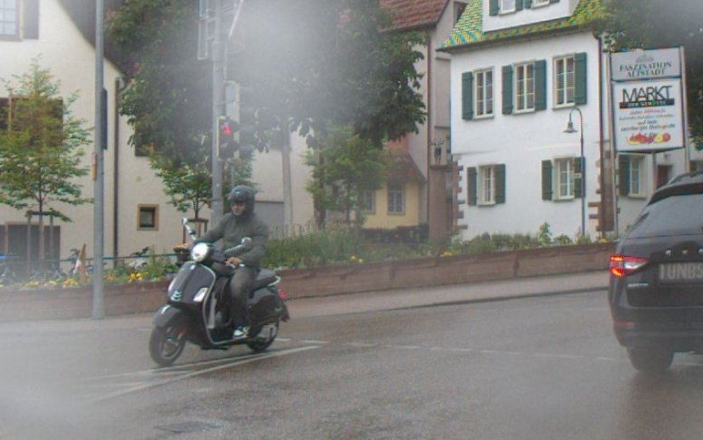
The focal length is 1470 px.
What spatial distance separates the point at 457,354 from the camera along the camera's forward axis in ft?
43.1

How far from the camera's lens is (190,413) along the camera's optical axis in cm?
1015

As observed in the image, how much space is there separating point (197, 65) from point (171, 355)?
1244 cm

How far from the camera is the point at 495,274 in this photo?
83.1 ft

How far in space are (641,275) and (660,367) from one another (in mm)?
1103

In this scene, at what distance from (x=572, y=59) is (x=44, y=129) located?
806 inches

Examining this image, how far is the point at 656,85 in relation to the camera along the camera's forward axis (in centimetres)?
2824

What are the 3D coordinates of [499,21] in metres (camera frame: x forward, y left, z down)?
(52.83, -5.27, -6.78)

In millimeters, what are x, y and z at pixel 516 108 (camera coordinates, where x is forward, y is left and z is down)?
(52023, -5782, -3735)

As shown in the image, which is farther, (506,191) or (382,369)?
(506,191)

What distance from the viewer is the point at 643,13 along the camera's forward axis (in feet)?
108

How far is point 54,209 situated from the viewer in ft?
130

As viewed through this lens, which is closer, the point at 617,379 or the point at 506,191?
the point at 617,379

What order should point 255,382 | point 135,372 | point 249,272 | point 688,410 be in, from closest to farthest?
point 688,410 < point 255,382 < point 135,372 < point 249,272

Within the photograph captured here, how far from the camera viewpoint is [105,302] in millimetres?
22360

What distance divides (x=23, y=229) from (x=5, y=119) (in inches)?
202

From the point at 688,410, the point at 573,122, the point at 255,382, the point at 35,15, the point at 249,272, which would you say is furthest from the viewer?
the point at 573,122

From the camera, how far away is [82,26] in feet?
132

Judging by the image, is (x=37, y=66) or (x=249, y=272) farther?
(x=37, y=66)

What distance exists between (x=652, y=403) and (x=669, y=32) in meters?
23.8

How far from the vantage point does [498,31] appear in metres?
52.7

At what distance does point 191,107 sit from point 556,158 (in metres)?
25.7

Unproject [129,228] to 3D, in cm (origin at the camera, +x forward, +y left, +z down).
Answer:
(4042, 614, 22)
